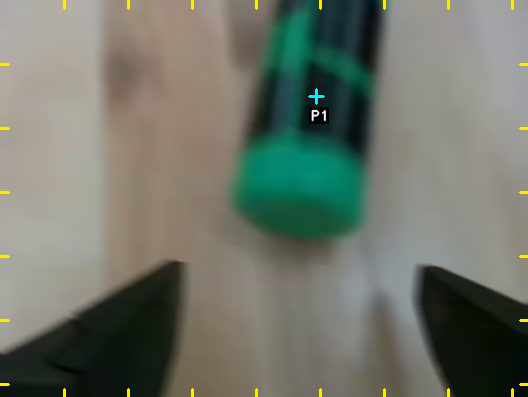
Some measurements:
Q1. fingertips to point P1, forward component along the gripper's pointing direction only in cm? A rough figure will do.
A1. Estimated 2cm.

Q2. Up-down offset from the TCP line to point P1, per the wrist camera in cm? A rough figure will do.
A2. Offset is 4cm up.

